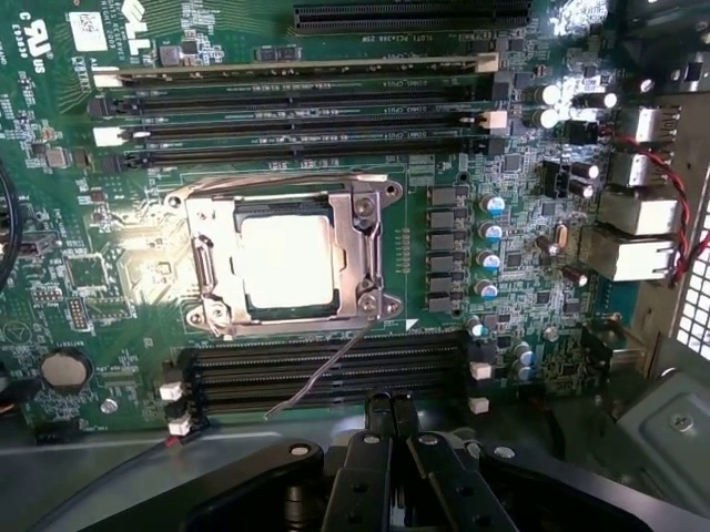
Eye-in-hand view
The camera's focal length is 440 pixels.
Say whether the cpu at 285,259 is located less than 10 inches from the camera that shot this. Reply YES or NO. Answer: YES.
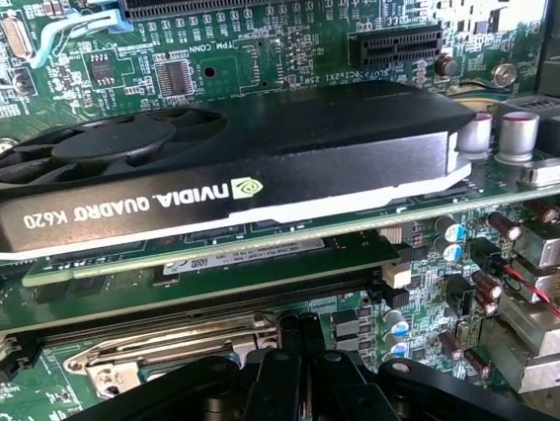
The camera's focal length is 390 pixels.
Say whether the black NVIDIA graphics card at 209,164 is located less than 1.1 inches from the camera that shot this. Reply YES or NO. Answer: NO.
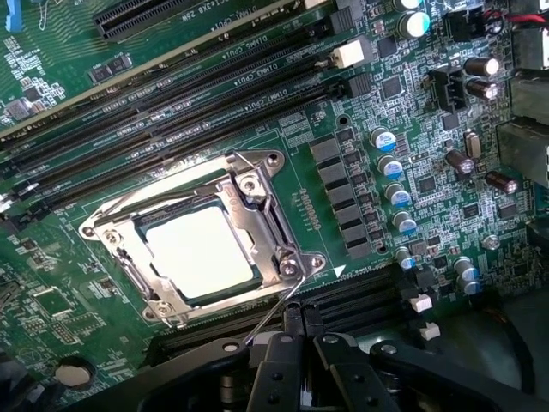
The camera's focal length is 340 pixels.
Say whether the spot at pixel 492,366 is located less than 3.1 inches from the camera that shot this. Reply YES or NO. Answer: NO.
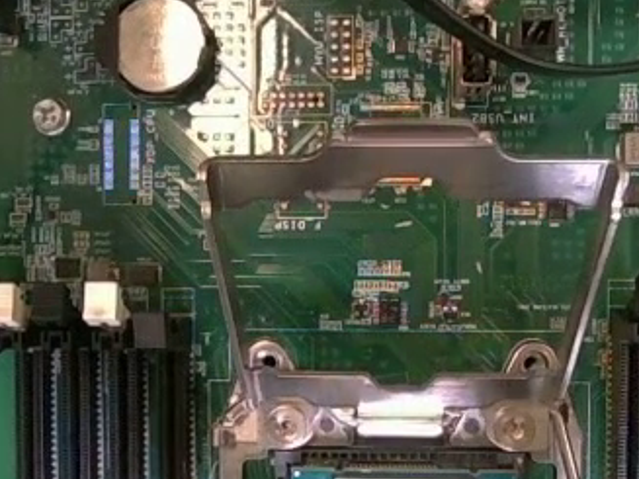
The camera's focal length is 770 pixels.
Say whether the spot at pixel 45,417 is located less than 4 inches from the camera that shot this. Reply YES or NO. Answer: NO.
